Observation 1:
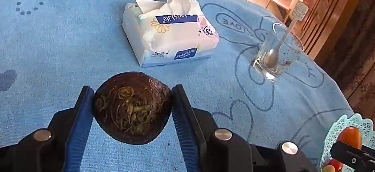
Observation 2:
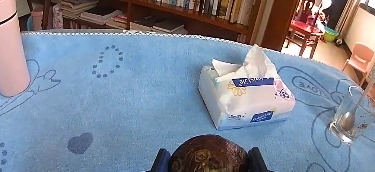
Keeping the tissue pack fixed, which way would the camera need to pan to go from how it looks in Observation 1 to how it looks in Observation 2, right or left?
Left.

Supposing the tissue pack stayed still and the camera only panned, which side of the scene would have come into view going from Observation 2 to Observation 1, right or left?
Right.

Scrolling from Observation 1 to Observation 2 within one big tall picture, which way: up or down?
Up.

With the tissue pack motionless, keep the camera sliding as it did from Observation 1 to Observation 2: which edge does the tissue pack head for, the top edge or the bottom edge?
The bottom edge.

